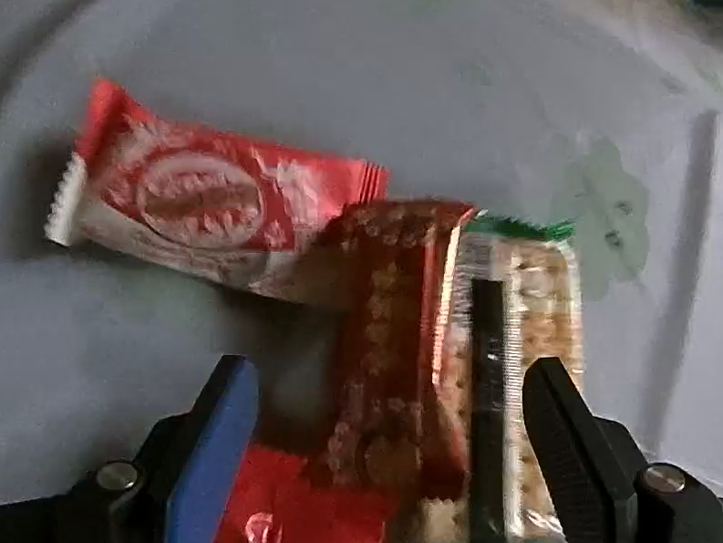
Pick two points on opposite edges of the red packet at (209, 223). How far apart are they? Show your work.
Physical span ≈ 4.0 cm
Edge pixels: (194, 273), (237, 135)
Apparent span = sqrt((237 - 194)^2 + (273 - 135)^2) = 145 px
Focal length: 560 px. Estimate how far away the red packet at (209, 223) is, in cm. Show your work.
Depth = focal length * physical span / apparent span = 560 * 4.0 / 145 = 15.4 cm
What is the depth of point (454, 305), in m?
0.150
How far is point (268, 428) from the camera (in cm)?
13.9
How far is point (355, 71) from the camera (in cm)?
19.4
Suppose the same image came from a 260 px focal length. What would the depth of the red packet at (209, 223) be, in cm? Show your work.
Depth = focal length * physical span / apparent span = 260 * 4.0 / 145 = 7.2 cm
